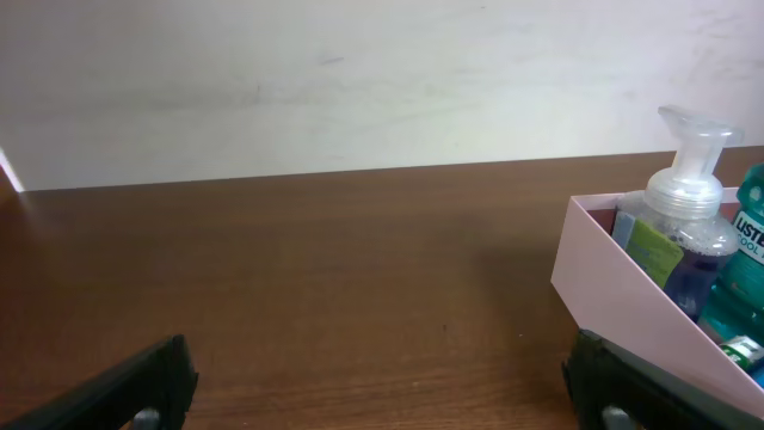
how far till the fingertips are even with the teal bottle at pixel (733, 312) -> 0.159 m.
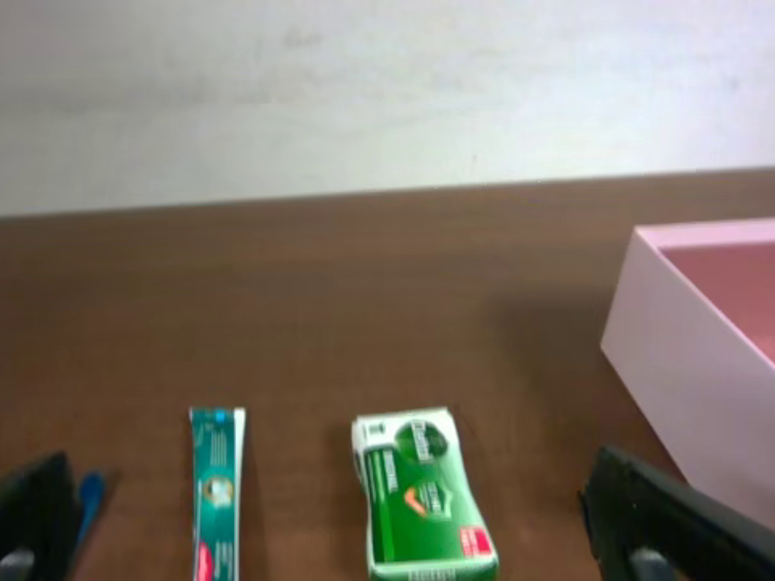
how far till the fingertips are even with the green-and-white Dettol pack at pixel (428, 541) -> 0.084 m.
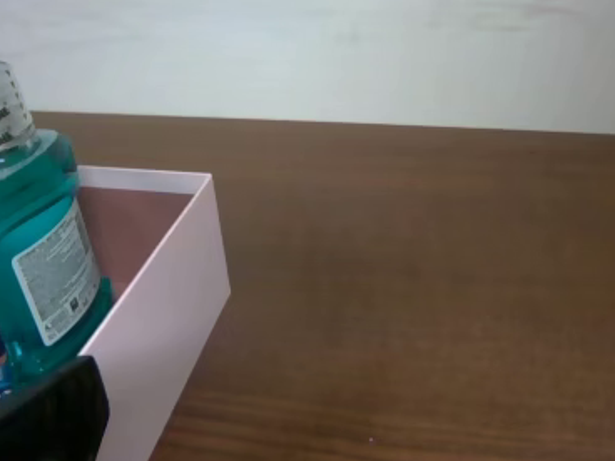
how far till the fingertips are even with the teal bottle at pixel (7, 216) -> 0.140 m.
